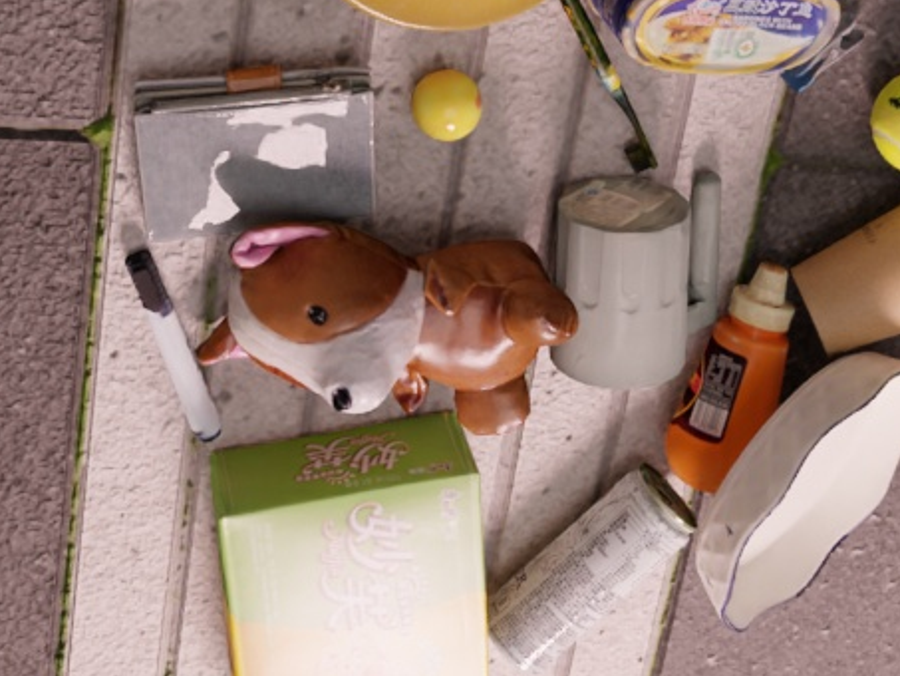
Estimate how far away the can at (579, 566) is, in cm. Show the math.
Opposite edges: (495, 653), (675, 491)
Real size ≈ 15.7 cm
Apparent size = √((675 - 495)² + (653 - 491)²) = 242 px
Focal length ≈ 1820 px
Depth = focal length × real size / apparent size = 1820 × 15.7 / 242 = 118.1 cm
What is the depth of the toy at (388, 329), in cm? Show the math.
Opposite edges: (233, 279), (575, 334)
Real size ≈ 19.7 cm
Apparent size = √((575 - 233)² + (334 - 279)²) = 346 px
Depth = focal length × real size / apparent size = 1820 × 19.7 / 346 = 103.6 cm
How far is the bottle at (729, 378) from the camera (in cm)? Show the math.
Opposite edges: (787, 270), (685, 492)
Real size ≈ 15.5 cm
Apparent size = √((787 - 685)² + (492 - 270)²) = 244 px
Depth = focal length × real size / apparent size = 1820 × 15.5 / 244 = 115.6 cm
